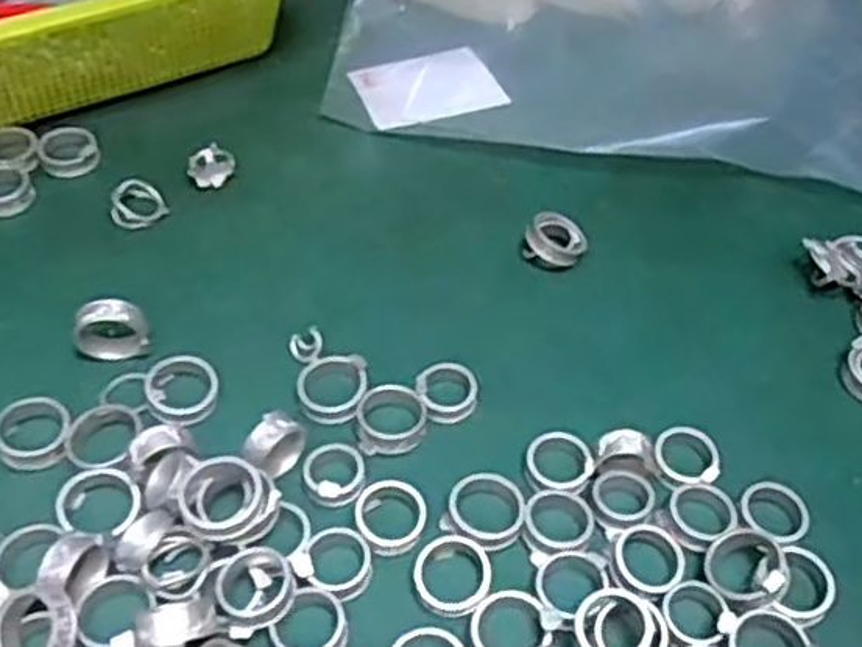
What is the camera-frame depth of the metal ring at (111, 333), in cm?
38.6
